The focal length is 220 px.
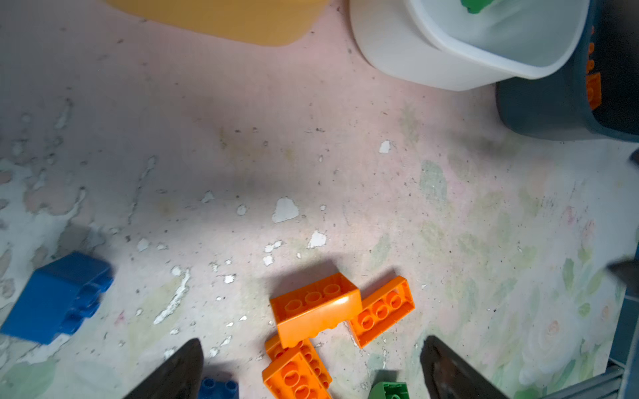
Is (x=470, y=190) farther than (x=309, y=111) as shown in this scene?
Yes

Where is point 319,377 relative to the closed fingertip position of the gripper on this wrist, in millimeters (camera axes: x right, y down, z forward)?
(8, 75, 94)

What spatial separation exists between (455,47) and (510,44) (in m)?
0.119

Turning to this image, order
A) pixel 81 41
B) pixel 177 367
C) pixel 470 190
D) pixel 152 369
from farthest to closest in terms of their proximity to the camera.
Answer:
1. pixel 470 190
2. pixel 152 369
3. pixel 81 41
4. pixel 177 367

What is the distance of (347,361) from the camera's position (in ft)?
0.695

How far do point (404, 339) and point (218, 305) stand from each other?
186 mm

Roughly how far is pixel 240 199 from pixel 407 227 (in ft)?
0.502

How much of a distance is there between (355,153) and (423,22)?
86 millimetres

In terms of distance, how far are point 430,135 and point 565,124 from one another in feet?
0.344

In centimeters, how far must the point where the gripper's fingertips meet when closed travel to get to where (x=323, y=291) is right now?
7.9

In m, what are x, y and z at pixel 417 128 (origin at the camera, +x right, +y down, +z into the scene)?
(0.095, -0.074, 0.201)

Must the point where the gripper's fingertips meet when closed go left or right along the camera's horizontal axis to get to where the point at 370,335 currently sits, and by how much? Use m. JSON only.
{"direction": "right", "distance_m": 0.054}

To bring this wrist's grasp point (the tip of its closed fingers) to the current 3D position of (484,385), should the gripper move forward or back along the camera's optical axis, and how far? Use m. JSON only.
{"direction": "back", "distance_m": 0.029}

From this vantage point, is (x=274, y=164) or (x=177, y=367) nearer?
(x=177, y=367)

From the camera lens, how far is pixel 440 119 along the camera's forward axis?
209mm

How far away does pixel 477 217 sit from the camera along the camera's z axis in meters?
0.242

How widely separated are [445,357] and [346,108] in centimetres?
16.1

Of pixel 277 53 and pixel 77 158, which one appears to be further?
pixel 277 53

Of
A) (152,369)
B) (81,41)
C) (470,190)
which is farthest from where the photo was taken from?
(470,190)

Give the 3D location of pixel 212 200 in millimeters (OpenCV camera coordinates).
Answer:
(-68, -11, 154)

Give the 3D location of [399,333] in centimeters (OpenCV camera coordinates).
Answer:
(9.0, 11.1, 22.8)

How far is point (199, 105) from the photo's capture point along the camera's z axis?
144mm

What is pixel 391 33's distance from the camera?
135 mm

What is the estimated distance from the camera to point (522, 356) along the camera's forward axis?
1.007ft

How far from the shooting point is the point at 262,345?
0.181m

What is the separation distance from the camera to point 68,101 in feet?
0.406

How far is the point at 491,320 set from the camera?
0.899ft
